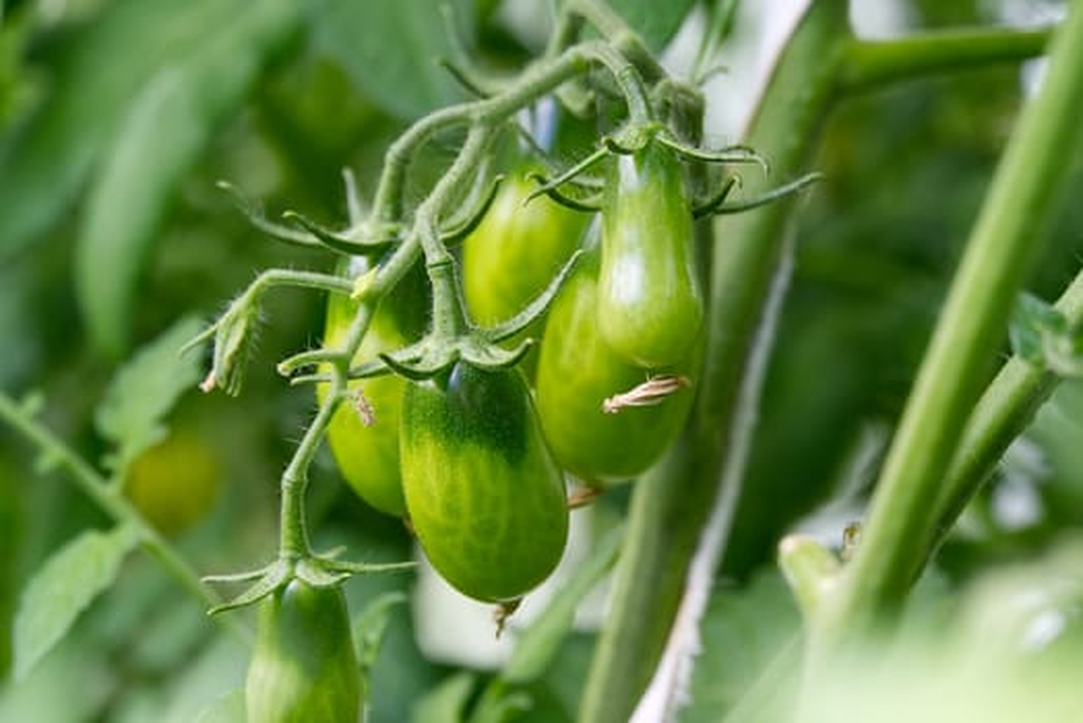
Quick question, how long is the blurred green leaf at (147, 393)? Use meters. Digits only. 0.044
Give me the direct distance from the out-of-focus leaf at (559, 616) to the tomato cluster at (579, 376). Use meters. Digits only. 0.117
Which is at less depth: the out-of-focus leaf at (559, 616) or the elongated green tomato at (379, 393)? elongated green tomato
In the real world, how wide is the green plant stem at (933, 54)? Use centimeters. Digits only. 1.0
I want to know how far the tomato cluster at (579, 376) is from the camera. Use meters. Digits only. 0.561
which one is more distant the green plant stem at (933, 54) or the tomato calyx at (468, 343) green plant stem
